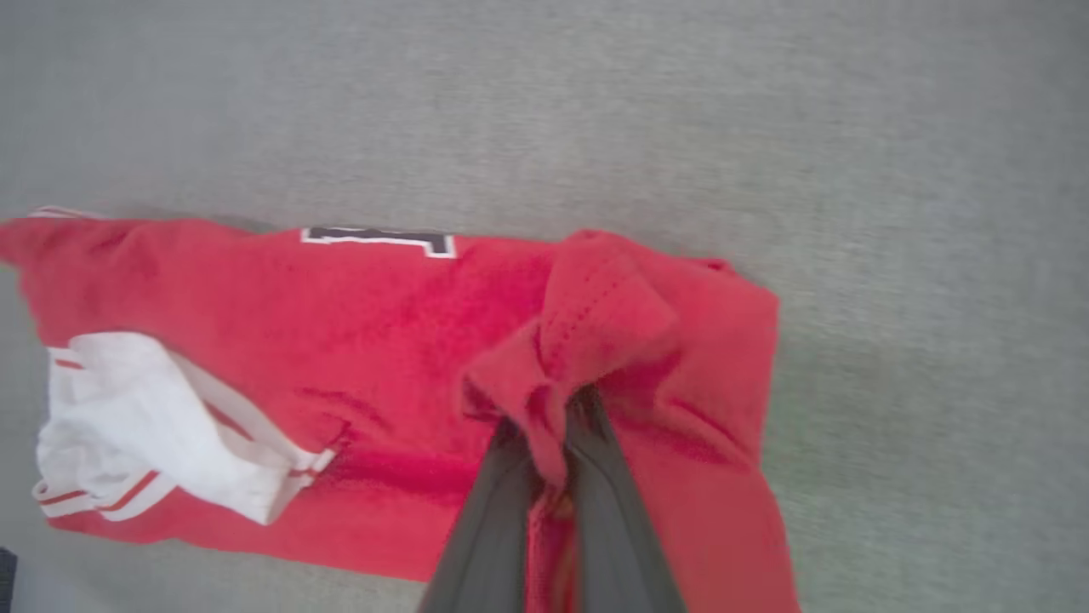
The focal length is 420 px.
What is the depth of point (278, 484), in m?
0.149
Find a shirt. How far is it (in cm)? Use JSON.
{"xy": [384, 307], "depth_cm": 16.3}
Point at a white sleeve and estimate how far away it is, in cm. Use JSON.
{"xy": [145, 426], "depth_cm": 15.6}
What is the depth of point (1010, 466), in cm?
12.9
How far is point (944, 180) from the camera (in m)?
0.146
